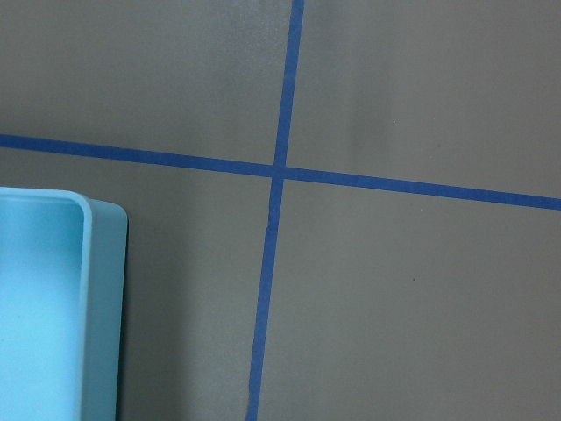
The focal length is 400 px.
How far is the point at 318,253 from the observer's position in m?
0.345

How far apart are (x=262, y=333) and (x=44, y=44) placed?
0.968 feet

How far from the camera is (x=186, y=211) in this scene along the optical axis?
1.099ft

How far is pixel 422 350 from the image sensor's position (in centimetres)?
35.5

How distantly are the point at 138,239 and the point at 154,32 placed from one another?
0.169 meters

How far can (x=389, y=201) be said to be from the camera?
0.349 m

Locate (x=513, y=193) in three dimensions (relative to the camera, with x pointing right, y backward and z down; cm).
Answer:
(20.6, -35.7, -1.4)

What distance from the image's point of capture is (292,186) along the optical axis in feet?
1.120

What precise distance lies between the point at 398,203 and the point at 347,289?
8.7cm

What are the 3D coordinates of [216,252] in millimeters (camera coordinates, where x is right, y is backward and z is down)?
(-53, -338, 36)

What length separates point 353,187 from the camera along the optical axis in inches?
13.61

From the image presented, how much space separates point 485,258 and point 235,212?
0.732ft

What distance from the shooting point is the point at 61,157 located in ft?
1.069

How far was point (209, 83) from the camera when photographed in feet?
1.093

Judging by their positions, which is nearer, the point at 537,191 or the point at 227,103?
the point at 227,103

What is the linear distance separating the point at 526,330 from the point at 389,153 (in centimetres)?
20.2

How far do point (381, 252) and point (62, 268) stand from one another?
26.4cm

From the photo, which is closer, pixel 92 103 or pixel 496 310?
pixel 92 103

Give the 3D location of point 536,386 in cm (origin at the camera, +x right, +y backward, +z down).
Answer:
(23.2, -36.5, 16.1)

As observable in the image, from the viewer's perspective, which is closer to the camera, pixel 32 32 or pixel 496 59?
pixel 32 32

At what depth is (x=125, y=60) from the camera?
0.327 metres
